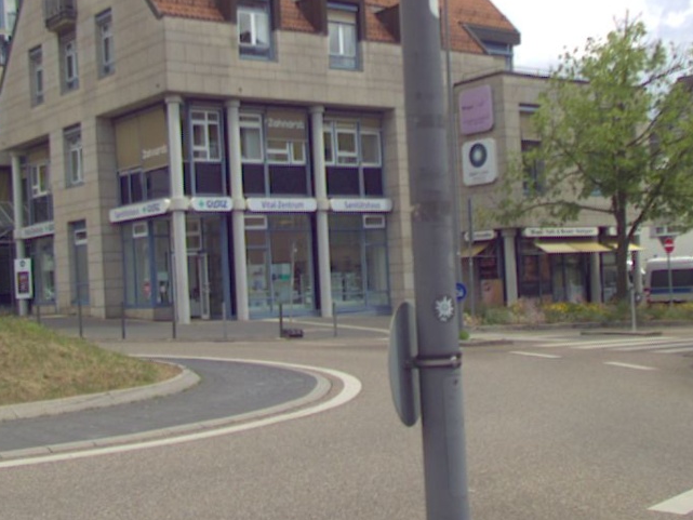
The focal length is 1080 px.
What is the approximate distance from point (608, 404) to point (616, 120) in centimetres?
2301

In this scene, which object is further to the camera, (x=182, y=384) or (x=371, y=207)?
(x=371, y=207)

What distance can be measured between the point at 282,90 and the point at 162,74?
180 inches

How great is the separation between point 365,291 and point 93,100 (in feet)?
37.9

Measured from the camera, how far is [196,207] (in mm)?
33864

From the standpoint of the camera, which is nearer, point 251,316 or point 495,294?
point 251,316

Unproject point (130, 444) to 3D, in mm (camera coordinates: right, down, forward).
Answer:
(-1970, 1631, 9651)

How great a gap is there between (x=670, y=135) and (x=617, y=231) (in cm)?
834

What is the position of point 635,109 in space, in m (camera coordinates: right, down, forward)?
(9.53, -4.87, 36.97)

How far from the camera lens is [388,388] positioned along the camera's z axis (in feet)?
48.9

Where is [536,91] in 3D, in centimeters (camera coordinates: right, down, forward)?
(690, -602, 4038)

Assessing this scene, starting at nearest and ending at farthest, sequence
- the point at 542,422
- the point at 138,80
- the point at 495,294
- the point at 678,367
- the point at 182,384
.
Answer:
1. the point at 542,422
2. the point at 182,384
3. the point at 678,367
4. the point at 138,80
5. the point at 495,294

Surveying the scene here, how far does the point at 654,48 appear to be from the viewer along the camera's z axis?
35.1m

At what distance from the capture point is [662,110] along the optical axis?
33969 mm

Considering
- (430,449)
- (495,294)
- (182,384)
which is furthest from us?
(495,294)

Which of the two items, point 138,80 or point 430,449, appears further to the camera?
point 138,80

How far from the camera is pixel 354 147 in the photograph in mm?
41386

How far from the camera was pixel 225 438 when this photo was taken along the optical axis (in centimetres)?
1026

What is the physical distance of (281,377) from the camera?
1679 centimetres

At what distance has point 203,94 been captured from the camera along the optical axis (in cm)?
3382

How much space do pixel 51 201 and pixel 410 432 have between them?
3363 cm

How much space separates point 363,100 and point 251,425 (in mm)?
28019

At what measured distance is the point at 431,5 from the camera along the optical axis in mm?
3573
